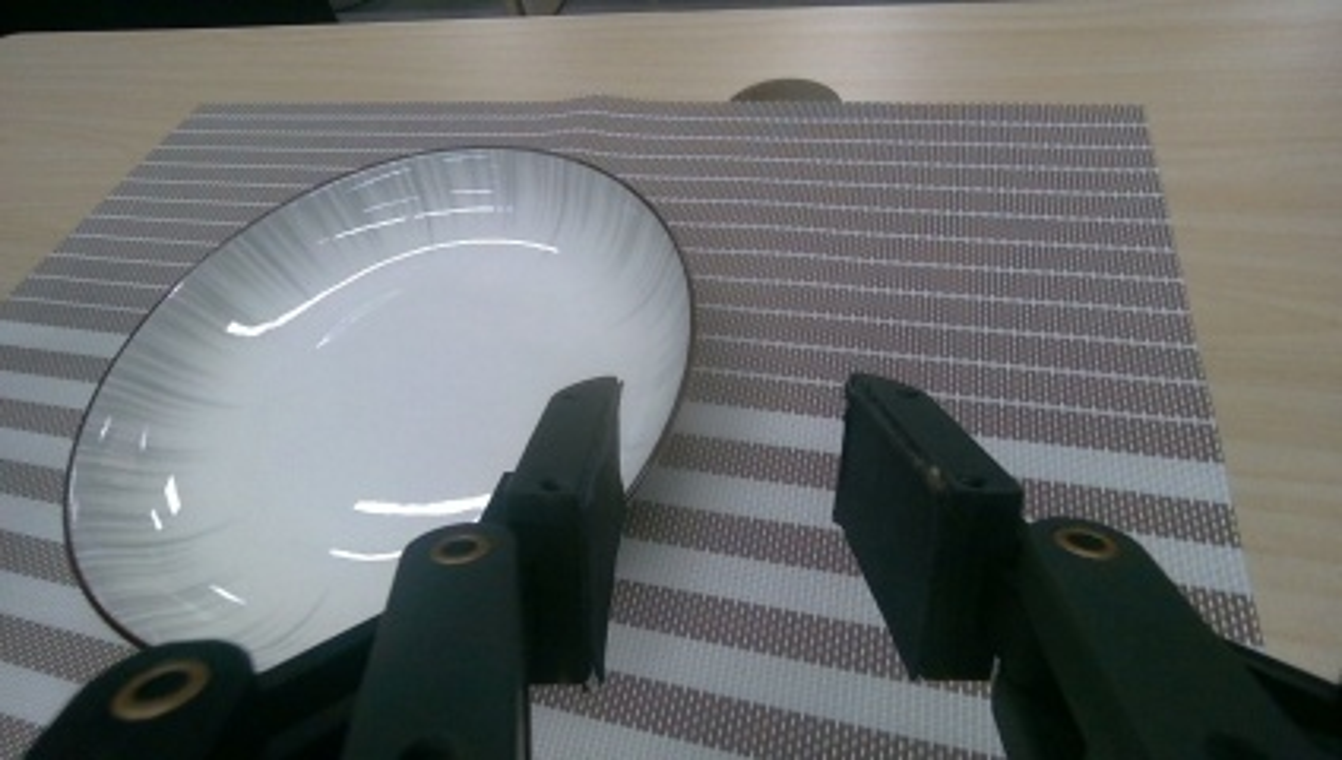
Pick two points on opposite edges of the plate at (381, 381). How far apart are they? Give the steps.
Real span ≈ 18.1 cm
Edge pixels: (67, 544), (666, 235)
Span in pixels = √((666 - 67)² + (544 - 235)²) = 674 px
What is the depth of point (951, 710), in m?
0.154
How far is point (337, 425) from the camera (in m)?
0.227
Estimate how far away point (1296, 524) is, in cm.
16.5
